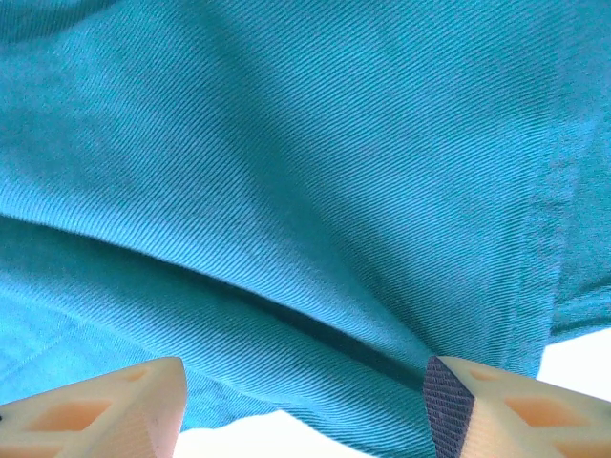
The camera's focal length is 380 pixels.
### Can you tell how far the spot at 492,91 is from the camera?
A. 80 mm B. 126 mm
B

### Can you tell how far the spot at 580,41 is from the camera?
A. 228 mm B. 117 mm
B

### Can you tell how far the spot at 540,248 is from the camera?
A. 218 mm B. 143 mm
B

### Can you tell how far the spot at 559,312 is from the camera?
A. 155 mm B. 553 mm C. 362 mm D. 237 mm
A

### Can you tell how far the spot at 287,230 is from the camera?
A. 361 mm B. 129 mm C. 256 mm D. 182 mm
B

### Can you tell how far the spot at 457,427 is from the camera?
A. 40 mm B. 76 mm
B

